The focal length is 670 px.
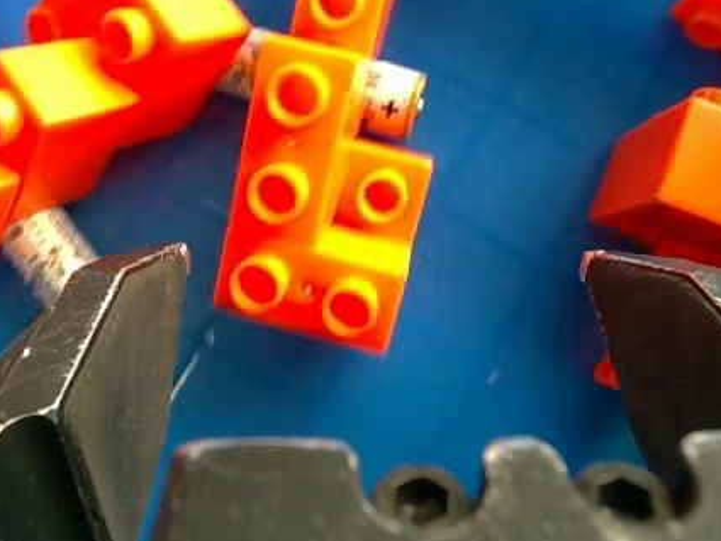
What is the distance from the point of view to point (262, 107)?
0.105 m

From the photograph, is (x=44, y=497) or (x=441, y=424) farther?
(x=441, y=424)

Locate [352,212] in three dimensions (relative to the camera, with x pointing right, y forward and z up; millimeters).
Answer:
(-2, 118, 10)

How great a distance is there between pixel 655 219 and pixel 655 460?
0.051 metres

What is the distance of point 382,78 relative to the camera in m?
0.130

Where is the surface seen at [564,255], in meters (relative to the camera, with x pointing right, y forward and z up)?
(0.042, 0.140, 0.003)

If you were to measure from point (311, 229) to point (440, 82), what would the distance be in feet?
0.178

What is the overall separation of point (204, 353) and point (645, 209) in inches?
3.45

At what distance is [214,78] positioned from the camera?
0.128 meters

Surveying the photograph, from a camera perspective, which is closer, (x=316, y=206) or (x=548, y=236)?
(x=316, y=206)

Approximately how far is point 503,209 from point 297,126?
0.055 m

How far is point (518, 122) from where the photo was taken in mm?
143

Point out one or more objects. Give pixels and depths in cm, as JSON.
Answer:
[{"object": "slim silver battery", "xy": [375, 97], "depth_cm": 13.0}]

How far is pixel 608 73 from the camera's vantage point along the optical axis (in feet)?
0.471

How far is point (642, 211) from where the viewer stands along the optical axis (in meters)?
0.120

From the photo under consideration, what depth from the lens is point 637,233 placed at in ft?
0.437

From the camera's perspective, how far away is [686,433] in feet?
0.258

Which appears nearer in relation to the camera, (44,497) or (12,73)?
(44,497)
